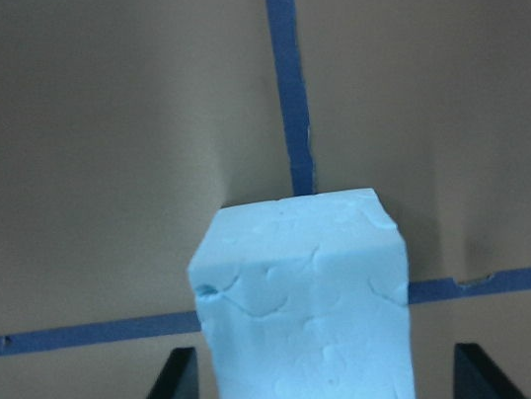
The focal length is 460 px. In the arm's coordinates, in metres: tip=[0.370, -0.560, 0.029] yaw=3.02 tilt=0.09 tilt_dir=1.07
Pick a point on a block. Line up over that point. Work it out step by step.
Block: at (299, 278)
Going straight down, the gripper lands at: (323, 358)
Offset right in the picture ~ -0.007 m
Offset up in the picture ~ 0.042 m
Picture right, in the arm's axes = (cos(yaw), sin(yaw)) = (cos(3.02), sin(3.02)) = (-0.993, 0.121)
Picture up, in the arm's axes = (-sin(yaw), cos(yaw)) = (-0.121, -0.993)
Move = offset right * picture right + offset up * picture up = -0.007 * (-0.993, 0.121) + 0.042 * (-0.121, -0.993) = (0.002, -0.043) m
New position = tip + move = (0.370, -0.560) + (0.002, -0.043) = (0.372, -0.603) m
Length of the move = sqrt(0.002**2 + (-0.043)**2) = 0.043 m
Lined up to begin with (within 0.02 m)? 0.043 >= 0.02, so no
